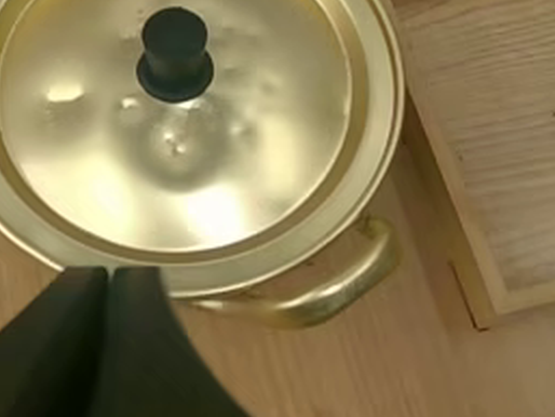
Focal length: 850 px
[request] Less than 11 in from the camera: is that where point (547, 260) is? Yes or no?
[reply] no
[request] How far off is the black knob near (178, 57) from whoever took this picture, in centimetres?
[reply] 28.2 cm
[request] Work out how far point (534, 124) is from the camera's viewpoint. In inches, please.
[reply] 15.3 in
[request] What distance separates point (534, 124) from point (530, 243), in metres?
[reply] 0.056 m
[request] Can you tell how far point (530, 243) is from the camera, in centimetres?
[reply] 36.9 cm
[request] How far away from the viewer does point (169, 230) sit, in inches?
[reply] 11.5 in
